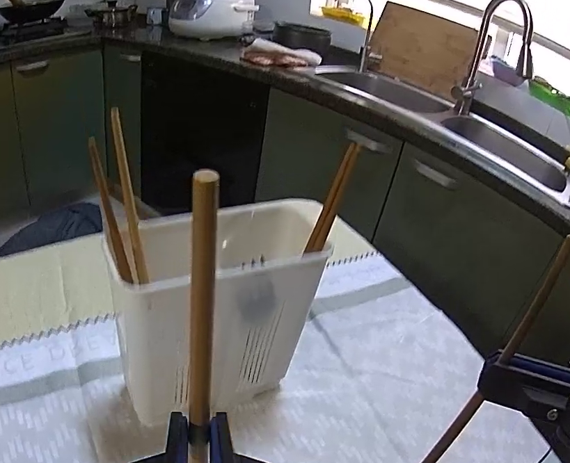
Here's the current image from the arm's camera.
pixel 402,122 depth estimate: 36.6 in.
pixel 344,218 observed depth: 44.5 in.
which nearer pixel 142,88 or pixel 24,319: Pixel 24,319.
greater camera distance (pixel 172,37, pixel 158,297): Pixel 172,37.
